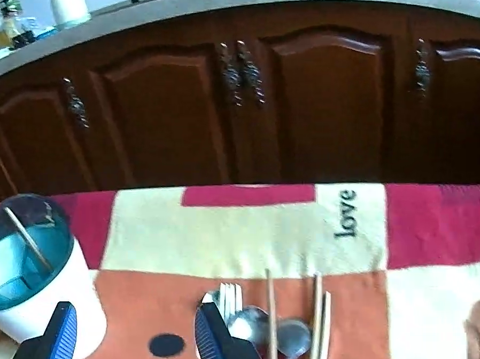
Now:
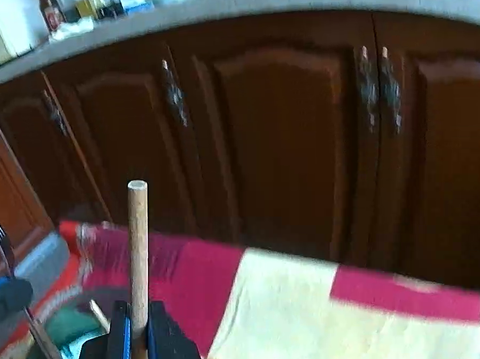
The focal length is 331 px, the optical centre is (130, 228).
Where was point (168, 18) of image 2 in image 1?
[67, 41]
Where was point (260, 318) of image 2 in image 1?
[134, 232]
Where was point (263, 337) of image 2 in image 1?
[138, 245]
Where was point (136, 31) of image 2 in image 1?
[42, 54]
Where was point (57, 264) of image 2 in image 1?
out of view
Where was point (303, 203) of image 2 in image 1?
[195, 180]
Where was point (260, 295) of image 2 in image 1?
[132, 216]
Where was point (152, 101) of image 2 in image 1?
[58, 111]
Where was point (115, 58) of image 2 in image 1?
[27, 78]
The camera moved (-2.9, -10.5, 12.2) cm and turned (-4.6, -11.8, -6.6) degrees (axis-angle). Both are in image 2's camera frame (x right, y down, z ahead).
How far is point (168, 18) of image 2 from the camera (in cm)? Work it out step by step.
Match in image 1: (67, 41)
Lens distortion: too large to triangulate
Depth by eye ≈ 52.6 cm
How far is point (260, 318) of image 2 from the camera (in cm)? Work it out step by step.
Match in image 1: (134, 232)
Lens distortion: too large to triangulate
Depth by eye ≈ 27.8 cm
